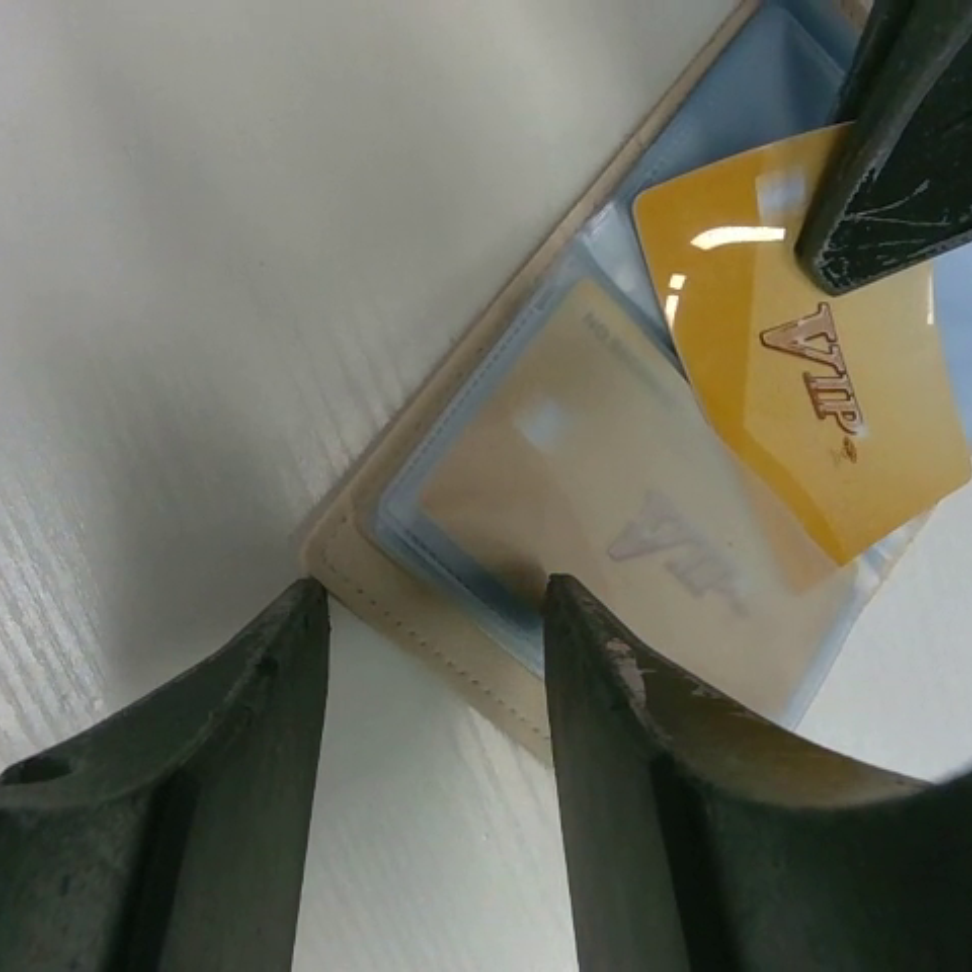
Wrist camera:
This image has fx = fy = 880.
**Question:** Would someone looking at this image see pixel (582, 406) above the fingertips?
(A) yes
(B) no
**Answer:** A

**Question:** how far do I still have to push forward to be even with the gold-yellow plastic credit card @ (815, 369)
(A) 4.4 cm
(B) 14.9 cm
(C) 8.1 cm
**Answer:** A

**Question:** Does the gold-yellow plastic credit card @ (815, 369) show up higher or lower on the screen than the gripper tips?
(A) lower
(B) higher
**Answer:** B

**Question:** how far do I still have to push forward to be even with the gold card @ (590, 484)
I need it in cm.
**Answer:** 2.0 cm.

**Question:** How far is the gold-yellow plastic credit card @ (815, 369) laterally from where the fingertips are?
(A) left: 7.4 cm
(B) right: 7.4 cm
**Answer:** B

